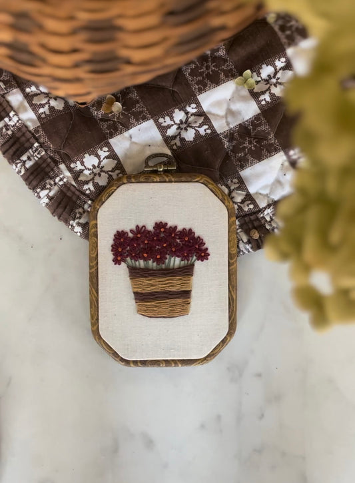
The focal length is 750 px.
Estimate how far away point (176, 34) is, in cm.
33.7
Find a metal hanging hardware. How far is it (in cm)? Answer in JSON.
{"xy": [160, 165], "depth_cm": 51.9}
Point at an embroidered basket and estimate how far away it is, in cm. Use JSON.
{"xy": [162, 291], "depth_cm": 51.8}
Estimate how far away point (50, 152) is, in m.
0.525
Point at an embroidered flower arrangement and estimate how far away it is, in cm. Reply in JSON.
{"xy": [160, 266], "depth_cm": 51.9}
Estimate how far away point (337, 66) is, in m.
0.278
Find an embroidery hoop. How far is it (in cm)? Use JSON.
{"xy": [161, 177], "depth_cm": 51.6}
